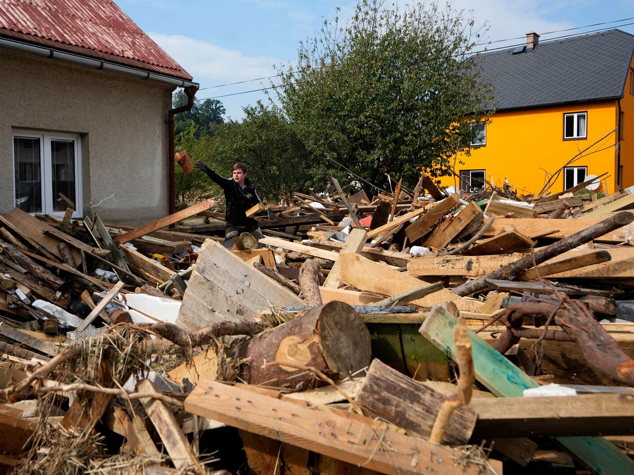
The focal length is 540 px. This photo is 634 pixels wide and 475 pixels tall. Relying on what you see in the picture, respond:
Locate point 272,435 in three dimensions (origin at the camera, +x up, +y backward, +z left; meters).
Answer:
(-0.85, -2.30, 0.19)

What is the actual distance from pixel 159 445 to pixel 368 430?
108 centimetres

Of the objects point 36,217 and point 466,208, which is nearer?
point 466,208

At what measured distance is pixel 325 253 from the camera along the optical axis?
6.12 metres

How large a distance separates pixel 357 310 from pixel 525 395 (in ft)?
3.41

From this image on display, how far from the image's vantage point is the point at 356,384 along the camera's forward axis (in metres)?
2.66

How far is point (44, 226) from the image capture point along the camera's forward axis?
7420mm

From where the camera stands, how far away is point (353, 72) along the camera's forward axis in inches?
753

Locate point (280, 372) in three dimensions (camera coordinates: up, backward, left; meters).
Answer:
(-0.69, -2.76, 0.19)

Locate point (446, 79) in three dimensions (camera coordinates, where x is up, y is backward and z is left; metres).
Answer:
(5.66, -19.36, -4.62)

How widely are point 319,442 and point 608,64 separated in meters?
33.1

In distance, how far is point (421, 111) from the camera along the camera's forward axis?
18.8 meters

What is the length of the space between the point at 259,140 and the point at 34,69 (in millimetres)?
10830

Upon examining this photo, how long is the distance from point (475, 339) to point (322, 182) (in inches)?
658

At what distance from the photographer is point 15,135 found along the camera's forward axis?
27.9 feet

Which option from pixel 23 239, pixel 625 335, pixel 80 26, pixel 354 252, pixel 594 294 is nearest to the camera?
pixel 625 335

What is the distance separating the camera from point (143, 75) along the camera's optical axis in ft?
31.8

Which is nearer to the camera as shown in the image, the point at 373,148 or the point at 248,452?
the point at 248,452

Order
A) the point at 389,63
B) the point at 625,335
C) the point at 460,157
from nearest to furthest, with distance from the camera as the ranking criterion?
the point at 625,335
the point at 389,63
the point at 460,157

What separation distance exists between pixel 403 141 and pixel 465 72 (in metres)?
3.61

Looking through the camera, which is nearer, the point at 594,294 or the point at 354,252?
the point at 594,294

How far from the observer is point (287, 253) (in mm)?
7120

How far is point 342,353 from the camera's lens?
279 cm
